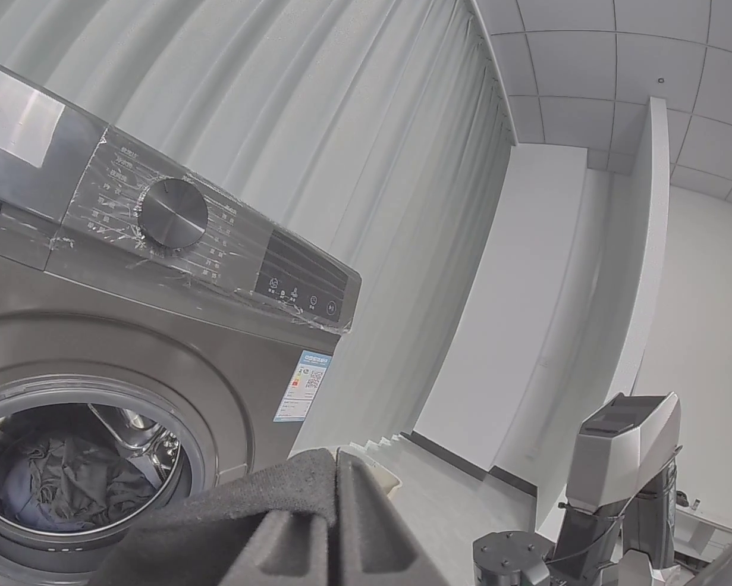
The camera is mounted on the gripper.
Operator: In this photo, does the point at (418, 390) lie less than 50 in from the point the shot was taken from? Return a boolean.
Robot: false
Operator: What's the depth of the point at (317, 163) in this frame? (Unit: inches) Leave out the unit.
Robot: 38.9
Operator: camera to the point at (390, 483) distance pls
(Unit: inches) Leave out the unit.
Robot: 36.4
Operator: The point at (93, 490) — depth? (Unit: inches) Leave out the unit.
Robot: 12.0
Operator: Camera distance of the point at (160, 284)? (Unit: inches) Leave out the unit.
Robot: 9.1
